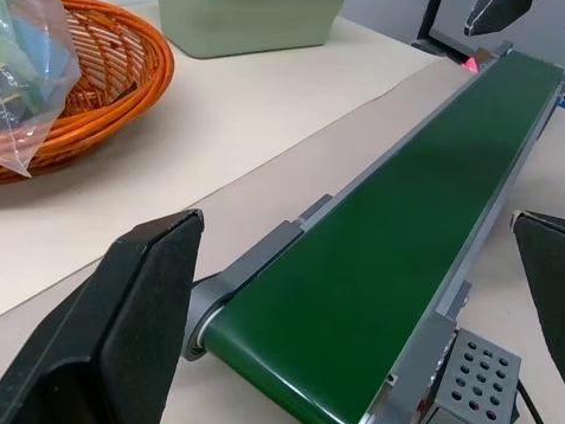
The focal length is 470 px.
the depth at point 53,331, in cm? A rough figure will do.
6
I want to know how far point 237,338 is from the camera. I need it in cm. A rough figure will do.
21
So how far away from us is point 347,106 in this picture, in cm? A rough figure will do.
56
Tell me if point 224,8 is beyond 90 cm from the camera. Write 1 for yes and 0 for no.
0
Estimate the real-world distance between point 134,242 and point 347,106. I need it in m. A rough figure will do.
0.51
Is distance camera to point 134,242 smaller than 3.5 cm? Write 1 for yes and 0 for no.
0
